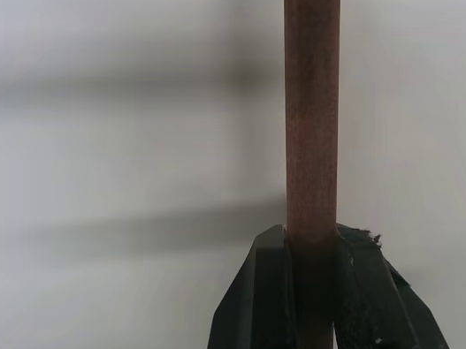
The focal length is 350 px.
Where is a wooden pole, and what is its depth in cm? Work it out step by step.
Pixel: (311, 122)
Endpoints: (286, 202), (336, 202)
Span in the image = 336 - 286 = 50 px
Real span ≈ 1.2 cm
Depth = focal length · real span / span in the image = 350 · 1.2 / 50 = 8.4 cm
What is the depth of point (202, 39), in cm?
12.3
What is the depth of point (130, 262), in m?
0.125
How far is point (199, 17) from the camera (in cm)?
12.2
